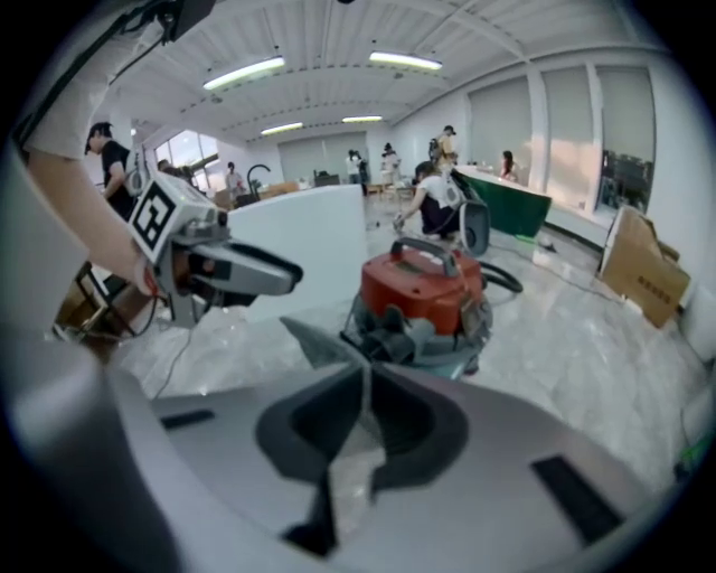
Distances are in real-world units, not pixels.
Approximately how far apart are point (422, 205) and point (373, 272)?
150.1 centimetres

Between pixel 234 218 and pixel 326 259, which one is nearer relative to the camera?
pixel 234 218

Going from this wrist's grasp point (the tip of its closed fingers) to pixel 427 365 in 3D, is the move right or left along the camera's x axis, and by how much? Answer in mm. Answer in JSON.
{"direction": "right", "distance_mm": 114}

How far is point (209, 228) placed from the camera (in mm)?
144

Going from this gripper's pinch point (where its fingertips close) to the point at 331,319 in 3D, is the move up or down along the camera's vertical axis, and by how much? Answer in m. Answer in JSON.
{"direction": "down", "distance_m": 0.140}

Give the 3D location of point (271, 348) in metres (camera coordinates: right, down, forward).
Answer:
(-0.420, 0.309, 0.687)

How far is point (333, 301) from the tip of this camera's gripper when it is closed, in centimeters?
84.2

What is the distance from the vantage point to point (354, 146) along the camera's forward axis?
4.922 meters

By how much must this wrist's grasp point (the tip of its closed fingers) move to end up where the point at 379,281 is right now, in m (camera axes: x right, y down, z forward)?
(0.034, -0.053, 0.161)

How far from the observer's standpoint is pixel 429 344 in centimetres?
24.6

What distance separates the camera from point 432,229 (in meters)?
1.504

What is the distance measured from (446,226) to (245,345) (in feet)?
5.649

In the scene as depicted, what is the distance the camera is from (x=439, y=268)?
290mm

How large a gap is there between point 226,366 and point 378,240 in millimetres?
1584

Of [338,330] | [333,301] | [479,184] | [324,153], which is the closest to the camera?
[338,330]

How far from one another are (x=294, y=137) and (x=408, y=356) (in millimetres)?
6760

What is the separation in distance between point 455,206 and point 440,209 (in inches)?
7.39

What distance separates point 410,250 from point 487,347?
554mm

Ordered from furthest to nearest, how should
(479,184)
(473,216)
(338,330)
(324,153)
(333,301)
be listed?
1. (324,153)
2. (479,184)
3. (473,216)
4. (333,301)
5. (338,330)

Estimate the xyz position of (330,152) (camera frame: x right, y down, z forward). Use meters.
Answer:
(-1.104, -4.408, 4.890)

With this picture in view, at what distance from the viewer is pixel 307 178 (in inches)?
202.90

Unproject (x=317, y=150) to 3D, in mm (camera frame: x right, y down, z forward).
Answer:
(-1541, -4421, 4739)

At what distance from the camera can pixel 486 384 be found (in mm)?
449

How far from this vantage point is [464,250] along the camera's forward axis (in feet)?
4.116

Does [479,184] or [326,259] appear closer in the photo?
[326,259]

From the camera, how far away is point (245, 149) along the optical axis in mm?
4073

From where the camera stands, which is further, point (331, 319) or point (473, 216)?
point (473, 216)
